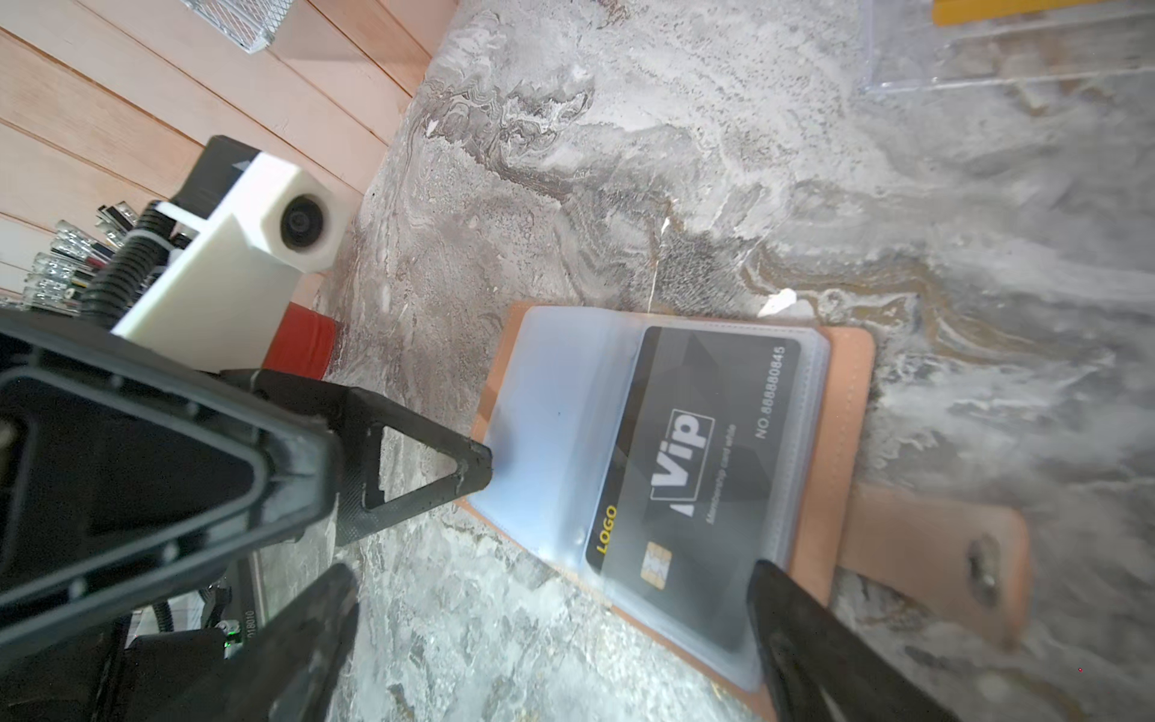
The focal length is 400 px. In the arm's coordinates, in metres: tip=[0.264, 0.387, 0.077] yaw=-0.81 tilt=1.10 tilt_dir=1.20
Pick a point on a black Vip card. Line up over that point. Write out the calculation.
Black Vip card: at (693, 467)
Where the gripper would land: (649, 580)
Offset right in the picture: about 0.020 m
Offset up in the picture: about 0.031 m
Picture right, in the arm's axes = (cos(yaw), sin(yaw)) = (cos(-0.81), sin(-0.81)) = (0.689, -0.724)
Picture up, in the arm's axes = (-sin(yaw), cos(yaw)) = (0.724, 0.689)
Move = offset right * picture right + offset up * picture up = 0.020 * (0.689, -0.724) + 0.031 * (0.724, 0.689) = (0.036, 0.007) m
Target = tip + move = (0.264, 0.387) + (0.036, 0.007) = (0.300, 0.394) m
Distance to move = sqrt(0.036^2 + 0.007^2) = 0.037 m
Lined up before moving (within 0.02 m)? 0.037 >= 0.02, so no
